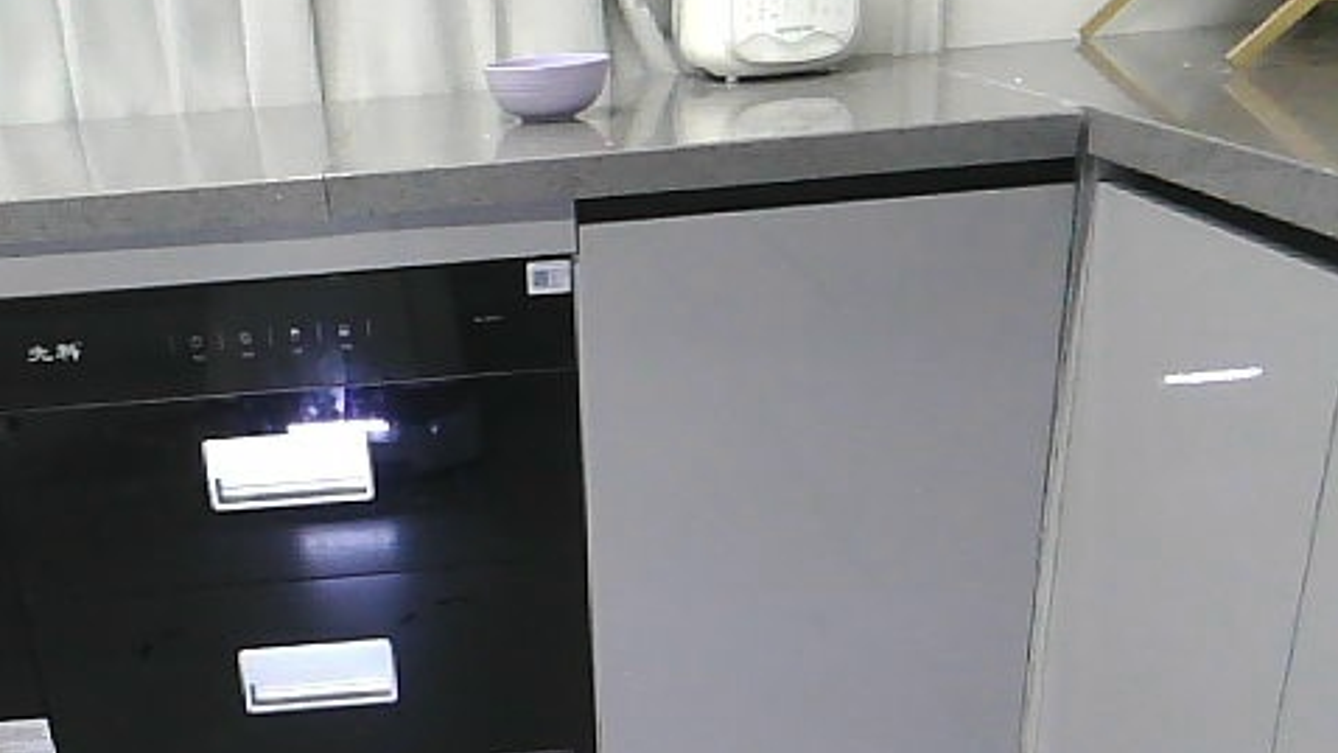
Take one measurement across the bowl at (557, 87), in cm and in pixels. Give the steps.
True span ≈ 11.8 cm
Endpoints: (492, 91), (606, 85)
Span in the image = √((606 - 492)² + (91 - 85)²) = 114 px
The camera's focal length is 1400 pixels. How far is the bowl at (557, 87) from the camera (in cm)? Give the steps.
Distance = focal length · true span / span in the image = 1400 · 11.8 / 114 = 144.9 cm
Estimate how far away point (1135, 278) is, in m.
1.203
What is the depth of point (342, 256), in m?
1.311
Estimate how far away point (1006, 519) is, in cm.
143.6
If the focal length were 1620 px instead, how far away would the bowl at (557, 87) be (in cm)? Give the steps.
Distance = focal length · true span / span in the image = 1620 · 11.8 / 114 = 167.7 cm
